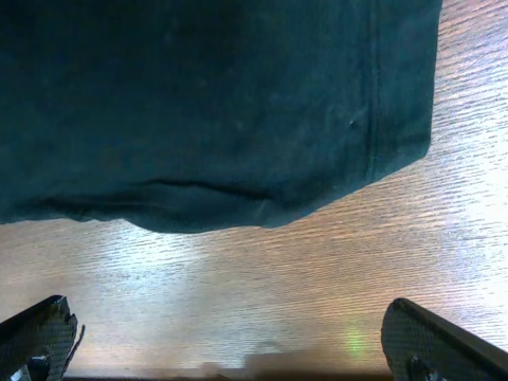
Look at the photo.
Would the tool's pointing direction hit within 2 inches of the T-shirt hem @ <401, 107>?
no
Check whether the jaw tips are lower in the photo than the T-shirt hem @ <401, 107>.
yes
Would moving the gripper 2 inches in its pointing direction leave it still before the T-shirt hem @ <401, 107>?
yes
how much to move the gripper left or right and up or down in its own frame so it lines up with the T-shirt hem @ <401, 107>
right: 2.8 inches, up: 1.7 inches
